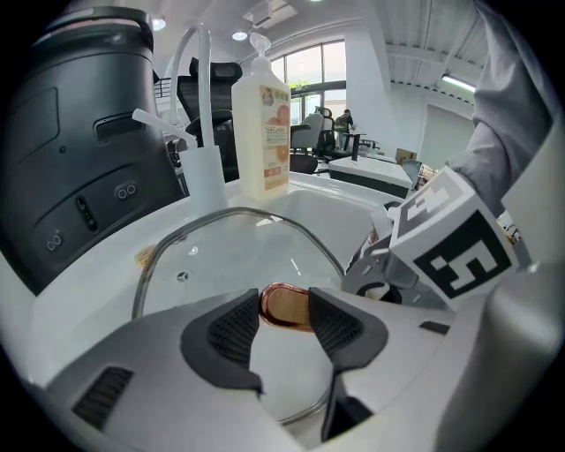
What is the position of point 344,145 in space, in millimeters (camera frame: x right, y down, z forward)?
(1050, -1339, 1921)

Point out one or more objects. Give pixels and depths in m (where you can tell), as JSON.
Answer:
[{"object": "black appliance", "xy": [79, 133]}, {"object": "white faucet", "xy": [199, 105]}, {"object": "soap bottle", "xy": [262, 133], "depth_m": 0.189}]

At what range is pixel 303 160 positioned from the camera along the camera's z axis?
0.68m

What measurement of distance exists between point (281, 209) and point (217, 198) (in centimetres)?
13.5

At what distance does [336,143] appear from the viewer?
6.646 ft

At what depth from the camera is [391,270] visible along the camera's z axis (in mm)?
77

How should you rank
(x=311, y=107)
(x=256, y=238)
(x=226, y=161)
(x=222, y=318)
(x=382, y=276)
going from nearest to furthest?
1. (x=222, y=318)
2. (x=382, y=276)
3. (x=256, y=238)
4. (x=226, y=161)
5. (x=311, y=107)

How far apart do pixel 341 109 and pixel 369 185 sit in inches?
184.13

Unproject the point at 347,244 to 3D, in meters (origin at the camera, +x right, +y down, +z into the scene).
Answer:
(0.141, 0.042, 0.269)

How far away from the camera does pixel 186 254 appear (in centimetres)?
15.5

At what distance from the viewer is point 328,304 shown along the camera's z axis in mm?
81

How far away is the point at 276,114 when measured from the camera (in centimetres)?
18.8

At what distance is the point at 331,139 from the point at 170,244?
8.008 feet

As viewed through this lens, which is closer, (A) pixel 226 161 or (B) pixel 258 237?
(B) pixel 258 237

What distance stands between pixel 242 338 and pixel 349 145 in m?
2.60

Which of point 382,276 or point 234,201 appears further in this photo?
point 234,201

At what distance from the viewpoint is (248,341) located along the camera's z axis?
8.3cm

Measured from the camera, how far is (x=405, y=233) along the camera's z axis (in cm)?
7.1
